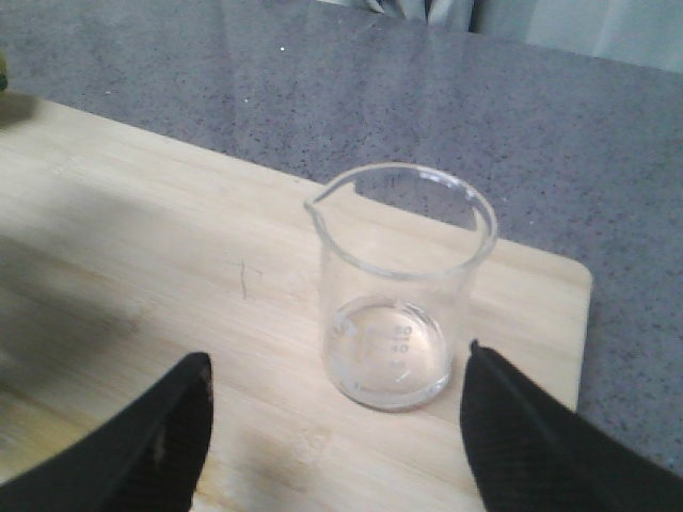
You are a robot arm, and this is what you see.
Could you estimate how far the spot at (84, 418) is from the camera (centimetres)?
15.7
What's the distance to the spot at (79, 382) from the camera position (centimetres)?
16.8
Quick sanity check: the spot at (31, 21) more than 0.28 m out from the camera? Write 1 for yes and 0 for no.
1
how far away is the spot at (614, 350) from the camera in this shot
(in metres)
0.208
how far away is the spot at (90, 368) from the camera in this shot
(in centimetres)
17.2
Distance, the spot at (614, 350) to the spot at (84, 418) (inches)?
7.5
